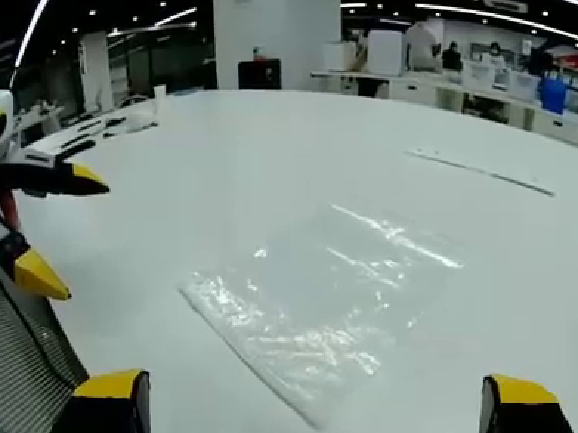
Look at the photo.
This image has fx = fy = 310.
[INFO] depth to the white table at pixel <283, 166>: 19.8 inches
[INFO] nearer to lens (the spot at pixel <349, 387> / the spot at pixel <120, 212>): The spot at pixel <349, 387>
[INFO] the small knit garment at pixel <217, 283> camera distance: Not in frame
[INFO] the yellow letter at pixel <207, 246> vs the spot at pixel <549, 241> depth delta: Can't see any yellow letter
